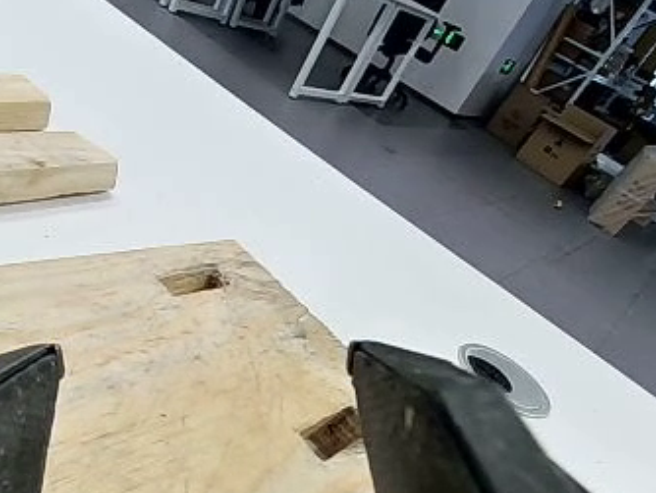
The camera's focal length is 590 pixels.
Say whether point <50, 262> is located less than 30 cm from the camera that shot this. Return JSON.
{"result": true}
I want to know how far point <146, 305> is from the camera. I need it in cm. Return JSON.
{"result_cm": 21.4}
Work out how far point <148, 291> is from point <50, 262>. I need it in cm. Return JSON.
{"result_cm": 3.9}
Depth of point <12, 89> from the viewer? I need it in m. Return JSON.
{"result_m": 0.319}
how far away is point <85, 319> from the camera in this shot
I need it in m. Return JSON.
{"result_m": 0.191}
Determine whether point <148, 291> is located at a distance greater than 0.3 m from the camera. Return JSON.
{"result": false}
